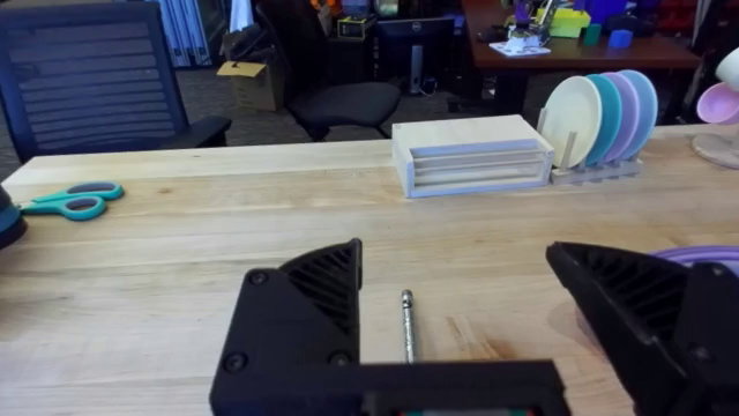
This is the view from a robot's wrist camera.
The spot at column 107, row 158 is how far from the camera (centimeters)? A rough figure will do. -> around 59 cm
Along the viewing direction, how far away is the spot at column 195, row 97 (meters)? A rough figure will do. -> around 2.92 m
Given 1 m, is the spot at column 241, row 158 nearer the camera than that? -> yes
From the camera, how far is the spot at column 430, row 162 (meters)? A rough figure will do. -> around 0.52 m
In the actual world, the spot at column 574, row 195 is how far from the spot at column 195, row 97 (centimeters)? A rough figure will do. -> around 292 cm
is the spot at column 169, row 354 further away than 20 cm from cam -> yes
